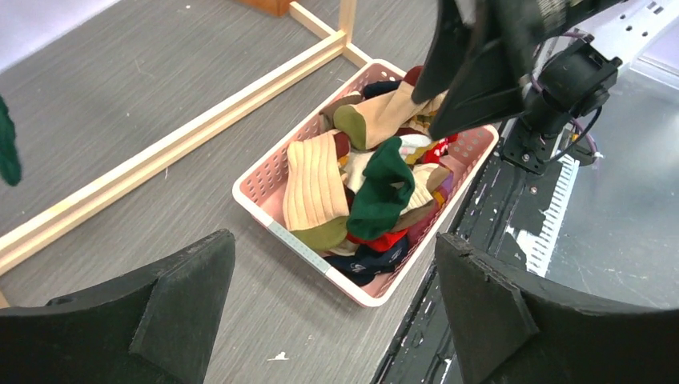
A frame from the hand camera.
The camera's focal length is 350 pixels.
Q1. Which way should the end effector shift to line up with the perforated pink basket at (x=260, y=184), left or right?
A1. Left.

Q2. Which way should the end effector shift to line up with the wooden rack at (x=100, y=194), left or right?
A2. Left.

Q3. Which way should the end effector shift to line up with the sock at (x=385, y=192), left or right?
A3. Right.

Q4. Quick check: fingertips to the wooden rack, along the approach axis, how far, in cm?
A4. 19.1 cm.

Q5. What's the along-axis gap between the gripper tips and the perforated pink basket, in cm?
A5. 20.3 cm.

